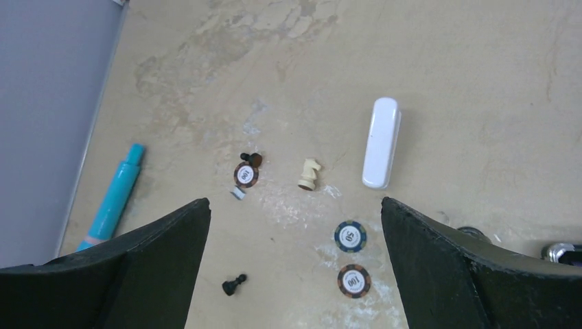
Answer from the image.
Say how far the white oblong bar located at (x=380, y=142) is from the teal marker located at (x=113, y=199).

431 mm.

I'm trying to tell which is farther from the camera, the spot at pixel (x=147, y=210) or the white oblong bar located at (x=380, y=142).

The spot at pixel (x=147, y=210).

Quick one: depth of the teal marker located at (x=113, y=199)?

487 mm.

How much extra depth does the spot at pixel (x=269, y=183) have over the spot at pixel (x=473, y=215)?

93 mm.

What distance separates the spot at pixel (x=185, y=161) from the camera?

483 mm.

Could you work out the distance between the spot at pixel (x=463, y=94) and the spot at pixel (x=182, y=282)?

374 mm.

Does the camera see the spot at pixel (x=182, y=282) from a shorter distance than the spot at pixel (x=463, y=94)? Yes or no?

Yes.

